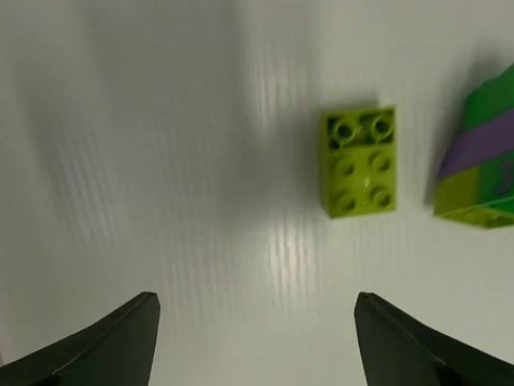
Swinging the camera left or right would put the lime brick @ (356, 138) farther from the centre of view. Which is it?
=> Left
For a grab at the centre of this view, which way should the robot correct to get the lime brick @ (356, 138), right or left?
=> Right
